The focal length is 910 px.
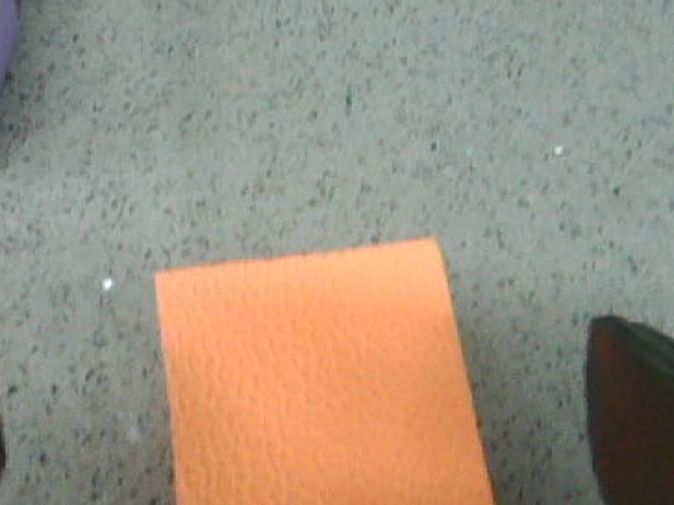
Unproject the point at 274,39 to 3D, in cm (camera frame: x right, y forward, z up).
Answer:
(-1.9, 27.9, 6.7)

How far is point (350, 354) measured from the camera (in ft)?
0.586

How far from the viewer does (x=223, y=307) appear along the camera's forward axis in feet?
0.587

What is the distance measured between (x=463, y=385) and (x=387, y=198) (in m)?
0.093

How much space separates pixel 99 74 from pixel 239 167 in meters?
0.053

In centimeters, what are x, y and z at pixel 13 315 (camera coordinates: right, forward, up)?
(-8.4, 23.5, -1.6)

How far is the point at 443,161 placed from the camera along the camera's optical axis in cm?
26.9

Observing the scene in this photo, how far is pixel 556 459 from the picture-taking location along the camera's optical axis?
0.779 feet

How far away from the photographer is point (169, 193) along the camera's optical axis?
25.4 cm

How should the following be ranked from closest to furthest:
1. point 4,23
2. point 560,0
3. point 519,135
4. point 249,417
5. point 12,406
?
point 249,417 < point 12,406 < point 4,23 < point 519,135 < point 560,0

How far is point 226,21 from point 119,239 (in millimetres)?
81

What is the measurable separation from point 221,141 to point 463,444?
12.6 centimetres

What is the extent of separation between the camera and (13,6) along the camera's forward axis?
260 millimetres

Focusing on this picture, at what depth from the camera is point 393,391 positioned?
0.177 metres

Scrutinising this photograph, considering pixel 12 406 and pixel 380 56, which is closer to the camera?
pixel 12 406

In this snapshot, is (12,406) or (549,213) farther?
(549,213)

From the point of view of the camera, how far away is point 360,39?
0.929 feet

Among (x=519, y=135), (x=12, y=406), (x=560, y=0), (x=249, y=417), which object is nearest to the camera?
(x=249, y=417)

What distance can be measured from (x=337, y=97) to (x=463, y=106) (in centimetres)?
3.9

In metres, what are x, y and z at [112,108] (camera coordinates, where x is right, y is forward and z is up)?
(-0.066, 0.263, 0.043)

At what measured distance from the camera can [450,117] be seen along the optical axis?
275mm
